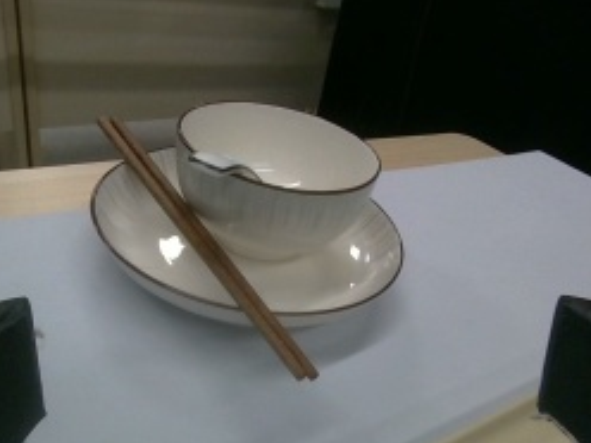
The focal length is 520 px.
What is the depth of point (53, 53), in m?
1.303
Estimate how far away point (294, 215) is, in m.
0.254
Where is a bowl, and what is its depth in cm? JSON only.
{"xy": [275, 210], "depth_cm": 25.2}
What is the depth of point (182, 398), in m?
0.228
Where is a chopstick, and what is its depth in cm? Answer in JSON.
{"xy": [206, 246], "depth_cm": 25.5}
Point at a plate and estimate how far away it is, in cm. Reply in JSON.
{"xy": [318, 286], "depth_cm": 29.7}
